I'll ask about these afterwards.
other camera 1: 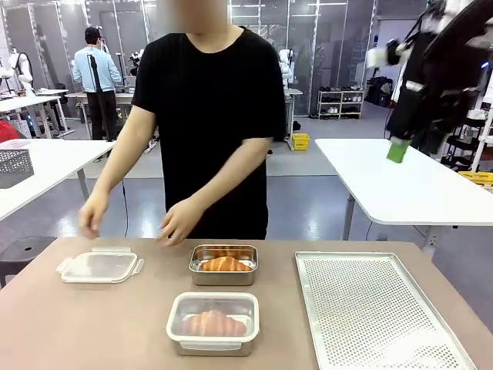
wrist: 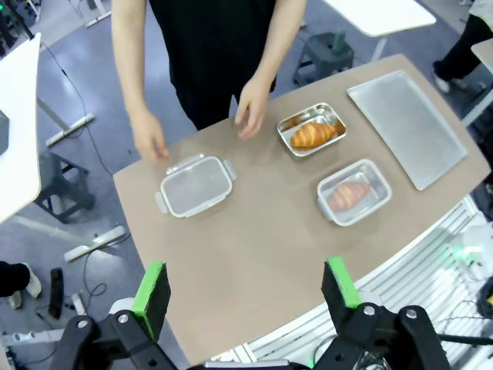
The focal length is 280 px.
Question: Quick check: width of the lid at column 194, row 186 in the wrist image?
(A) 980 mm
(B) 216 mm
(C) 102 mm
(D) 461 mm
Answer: (B)

